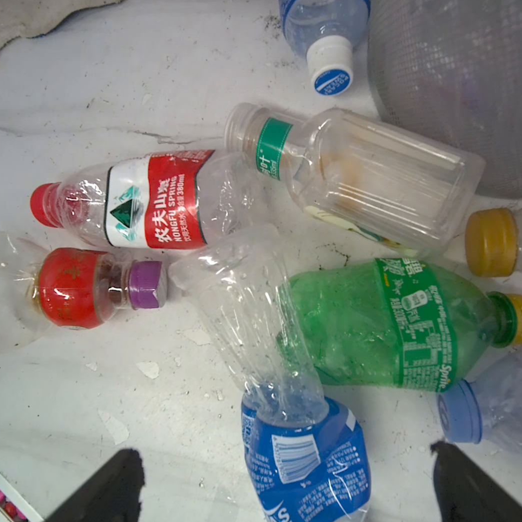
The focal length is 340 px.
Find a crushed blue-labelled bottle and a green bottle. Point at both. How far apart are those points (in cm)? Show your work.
Crushed blue-labelled bottle: pixel (306, 460), depth ≈ 17.2 cm
Green bottle: pixel (399, 325), depth ≈ 18.5 cm
Difference in the image plane ≈ 8.2 cm
Depth difference = 18.5 − 17.2 = 1.3 cm
Distance = √(difference in the image plane² + depth difference²) = √(8.2² + 1.3²) = 8.3 cm
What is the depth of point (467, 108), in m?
0.18
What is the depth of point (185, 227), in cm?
20.6
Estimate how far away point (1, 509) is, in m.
0.25
